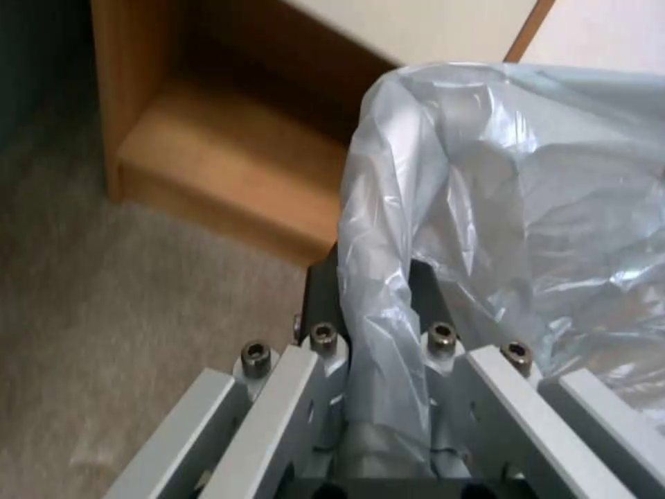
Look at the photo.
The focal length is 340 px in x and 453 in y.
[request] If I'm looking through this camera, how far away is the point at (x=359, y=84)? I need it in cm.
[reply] roughly 64.5 centimeters
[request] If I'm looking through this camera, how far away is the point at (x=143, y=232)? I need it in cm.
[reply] roughly 45.0 centimeters
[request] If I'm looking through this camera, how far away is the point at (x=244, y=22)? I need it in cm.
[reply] roughly 59.4 centimeters
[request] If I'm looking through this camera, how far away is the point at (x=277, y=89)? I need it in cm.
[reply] roughly 61.2 centimeters
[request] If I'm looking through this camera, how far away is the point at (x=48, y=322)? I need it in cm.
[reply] roughly 36.0 centimeters
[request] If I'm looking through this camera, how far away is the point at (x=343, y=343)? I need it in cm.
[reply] roughly 9.9 centimeters
